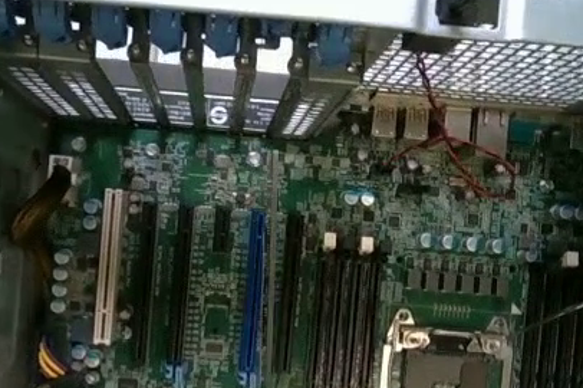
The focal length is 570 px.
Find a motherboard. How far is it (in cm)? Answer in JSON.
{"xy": [341, 278], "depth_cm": 32.1}
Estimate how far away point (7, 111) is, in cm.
25.8
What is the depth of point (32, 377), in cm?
32.1
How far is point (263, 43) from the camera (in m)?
0.213
